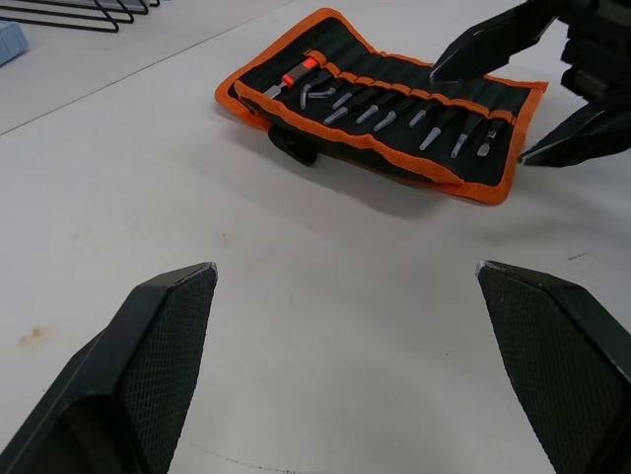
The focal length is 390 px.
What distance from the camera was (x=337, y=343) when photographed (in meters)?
0.16

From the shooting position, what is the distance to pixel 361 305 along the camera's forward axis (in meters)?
0.17

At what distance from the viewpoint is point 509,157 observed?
24.3 cm

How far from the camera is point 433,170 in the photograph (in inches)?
8.36

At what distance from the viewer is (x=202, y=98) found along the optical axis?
0.944ft

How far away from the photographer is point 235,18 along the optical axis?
40.7 centimetres

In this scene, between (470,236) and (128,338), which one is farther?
(470,236)

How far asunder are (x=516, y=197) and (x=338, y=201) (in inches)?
4.19

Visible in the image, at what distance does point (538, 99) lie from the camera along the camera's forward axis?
0.949 ft

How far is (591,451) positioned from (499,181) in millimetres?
193

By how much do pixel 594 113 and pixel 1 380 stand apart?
0.28 metres

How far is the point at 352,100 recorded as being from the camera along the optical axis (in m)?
0.28

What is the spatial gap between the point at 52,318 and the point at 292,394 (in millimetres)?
105

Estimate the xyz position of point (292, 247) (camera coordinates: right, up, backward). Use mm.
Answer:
(-12, -6, -195)

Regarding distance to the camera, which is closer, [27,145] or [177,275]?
[177,275]

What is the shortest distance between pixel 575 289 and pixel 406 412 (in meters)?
0.09

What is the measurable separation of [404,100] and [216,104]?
0.455 feet

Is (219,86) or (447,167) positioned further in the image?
(219,86)

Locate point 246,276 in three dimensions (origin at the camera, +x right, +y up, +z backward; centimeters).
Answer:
(-3.2, -1.9, -18.0)

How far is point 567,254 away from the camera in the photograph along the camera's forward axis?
198 mm

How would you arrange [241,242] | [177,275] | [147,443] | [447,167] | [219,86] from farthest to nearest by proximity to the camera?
[219,86], [447,167], [241,242], [177,275], [147,443]

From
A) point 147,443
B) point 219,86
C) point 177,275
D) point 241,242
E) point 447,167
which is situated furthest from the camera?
point 219,86

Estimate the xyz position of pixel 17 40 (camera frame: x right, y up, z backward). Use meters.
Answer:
(-0.256, 0.167, -0.329)
